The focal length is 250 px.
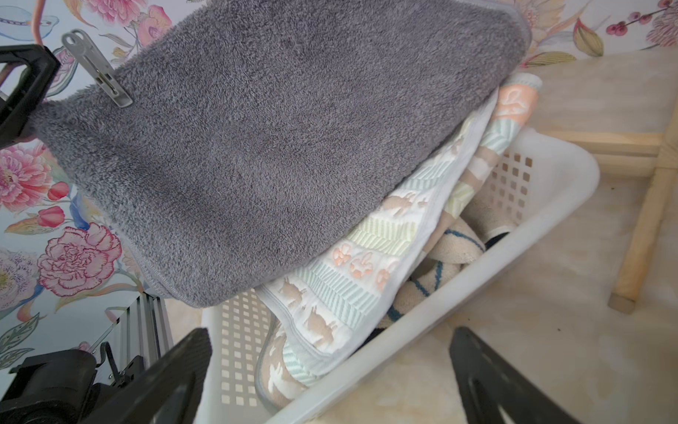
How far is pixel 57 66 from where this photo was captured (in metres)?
0.187

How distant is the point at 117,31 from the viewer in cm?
49.4

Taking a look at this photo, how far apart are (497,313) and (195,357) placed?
25.0 centimetres

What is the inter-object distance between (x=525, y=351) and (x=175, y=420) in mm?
248

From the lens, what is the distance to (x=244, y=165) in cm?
23.1

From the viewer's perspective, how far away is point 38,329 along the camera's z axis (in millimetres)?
522

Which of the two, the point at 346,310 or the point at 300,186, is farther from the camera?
the point at 300,186

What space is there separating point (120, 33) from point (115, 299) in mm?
573

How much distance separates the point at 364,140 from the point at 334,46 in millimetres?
82

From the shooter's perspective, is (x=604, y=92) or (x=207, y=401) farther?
(x=604, y=92)

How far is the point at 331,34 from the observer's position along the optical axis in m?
0.217

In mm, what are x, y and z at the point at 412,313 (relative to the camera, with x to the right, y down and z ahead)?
(47, 61, 165)

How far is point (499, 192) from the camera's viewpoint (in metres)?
0.252

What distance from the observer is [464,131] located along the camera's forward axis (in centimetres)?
21.1

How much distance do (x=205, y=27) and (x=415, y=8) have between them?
0.595ft

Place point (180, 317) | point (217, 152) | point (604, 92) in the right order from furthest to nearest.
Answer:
point (180, 317) → point (604, 92) → point (217, 152)

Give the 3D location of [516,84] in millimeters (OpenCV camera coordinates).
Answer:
(152, -102, 215)

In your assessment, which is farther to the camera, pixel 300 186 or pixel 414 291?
pixel 300 186

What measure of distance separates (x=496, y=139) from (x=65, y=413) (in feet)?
1.793

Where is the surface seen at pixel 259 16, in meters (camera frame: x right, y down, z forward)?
(-0.067, -0.153, 0.201)

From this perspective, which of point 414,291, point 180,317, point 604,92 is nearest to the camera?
point 414,291

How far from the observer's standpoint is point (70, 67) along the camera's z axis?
464mm

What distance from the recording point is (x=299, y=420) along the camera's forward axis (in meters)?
0.160
